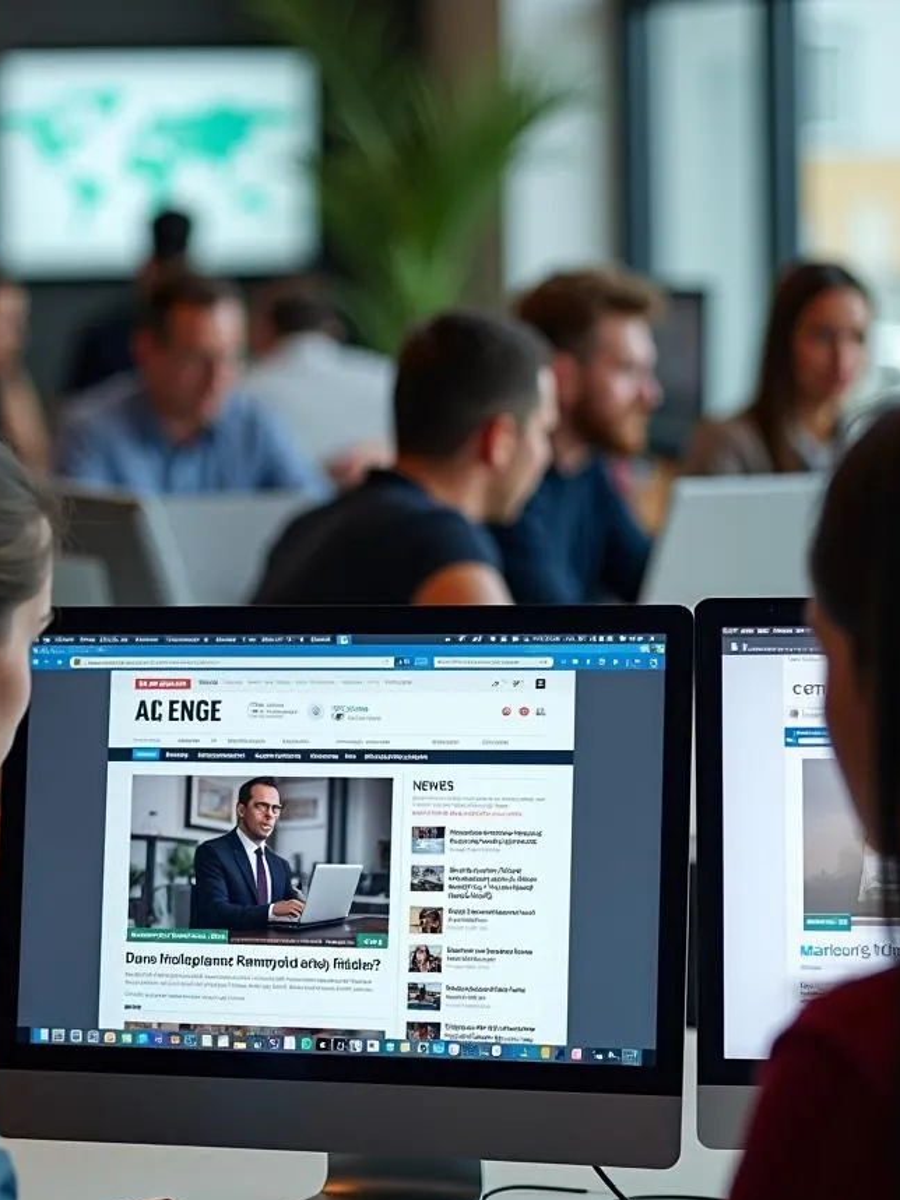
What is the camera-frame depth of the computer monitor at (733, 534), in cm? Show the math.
Edges: (640, 601), (825, 477)
Real size across the view ≈ 28.5 cm
Size in pixels = √((825 - 640)² + (601 - 477)²) = 223 px
Focal length ≈ 2330 px
Depth = focal length · real size / size in pixels = 2330 · 28.5 / 223 = 297.8 cm
